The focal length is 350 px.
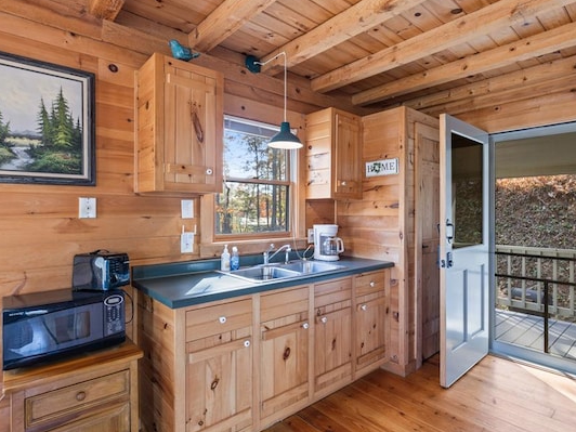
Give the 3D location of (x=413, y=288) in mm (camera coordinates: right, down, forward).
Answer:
(1062, 613, 2943)

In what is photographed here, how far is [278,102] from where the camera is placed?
2.98 metres

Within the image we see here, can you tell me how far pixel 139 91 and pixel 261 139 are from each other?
3.35 feet

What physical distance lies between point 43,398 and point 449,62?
11.1ft

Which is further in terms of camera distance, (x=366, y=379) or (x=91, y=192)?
(x=366, y=379)

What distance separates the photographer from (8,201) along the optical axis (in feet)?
6.08

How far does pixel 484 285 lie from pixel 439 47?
214 cm

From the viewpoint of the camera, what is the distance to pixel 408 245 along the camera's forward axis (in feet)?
9.41

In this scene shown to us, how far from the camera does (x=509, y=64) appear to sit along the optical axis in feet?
8.59

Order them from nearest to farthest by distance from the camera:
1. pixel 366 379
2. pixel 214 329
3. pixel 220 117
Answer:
pixel 214 329 → pixel 220 117 → pixel 366 379

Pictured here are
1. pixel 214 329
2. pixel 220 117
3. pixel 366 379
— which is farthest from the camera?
pixel 366 379

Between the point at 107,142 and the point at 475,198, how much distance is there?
9.64ft

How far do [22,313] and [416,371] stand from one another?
2760 millimetres

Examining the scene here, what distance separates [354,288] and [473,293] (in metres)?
1.20

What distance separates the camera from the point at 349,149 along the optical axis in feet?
9.90

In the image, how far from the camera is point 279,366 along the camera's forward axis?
2.20 meters

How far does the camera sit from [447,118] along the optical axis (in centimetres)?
260

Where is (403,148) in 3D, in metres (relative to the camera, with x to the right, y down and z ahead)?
(0.93, -0.54, 2.79)

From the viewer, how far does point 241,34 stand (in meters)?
2.45

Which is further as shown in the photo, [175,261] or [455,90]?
[455,90]

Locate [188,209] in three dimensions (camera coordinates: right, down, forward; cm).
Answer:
(-68, -5, 244)

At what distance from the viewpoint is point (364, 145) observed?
123 inches
